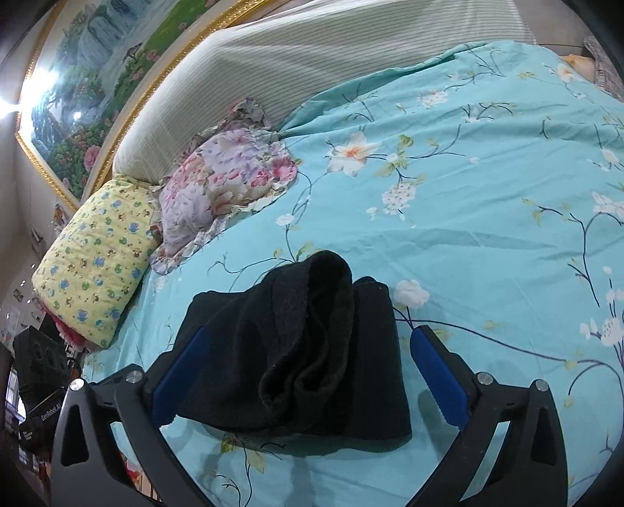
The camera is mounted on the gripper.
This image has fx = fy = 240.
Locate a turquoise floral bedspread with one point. (487,194)
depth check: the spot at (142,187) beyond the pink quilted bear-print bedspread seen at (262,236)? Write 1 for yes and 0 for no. Can't see any pink quilted bear-print bedspread
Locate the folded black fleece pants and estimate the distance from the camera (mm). (312,351), 133 mm
